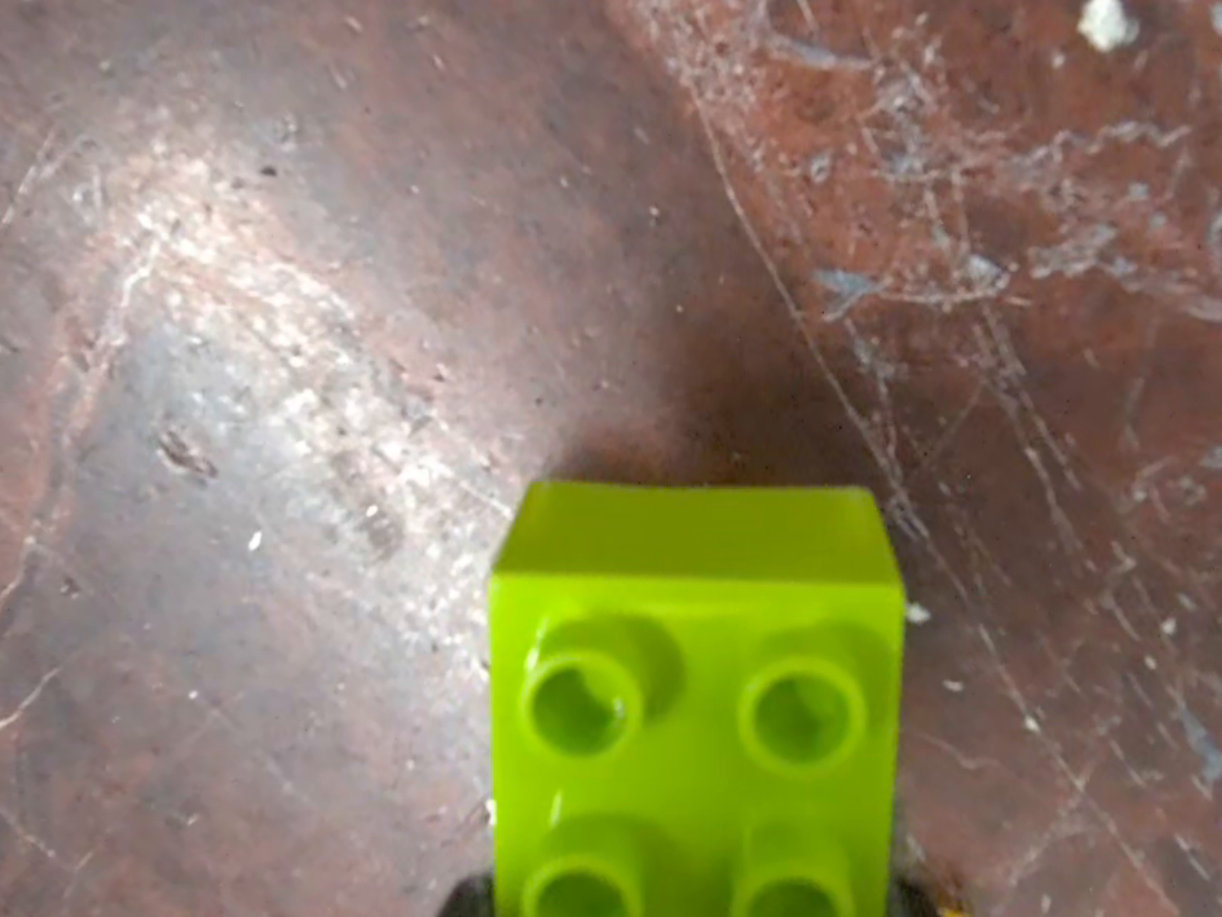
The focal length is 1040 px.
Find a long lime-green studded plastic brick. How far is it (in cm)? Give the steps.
Pixel: (698, 619)
Opposite edges: (497, 865), (887, 865)
Size in pixels = 887 − 497 = 390 px
Actual size ≈ 3.0 cm
Depth = focal length × actual size ÷ size in pixels = 1040 × 3.0 ÷ 390 = 8.0 cm
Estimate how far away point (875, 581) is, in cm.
7.8
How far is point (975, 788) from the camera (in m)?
0.129
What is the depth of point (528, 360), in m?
0.120
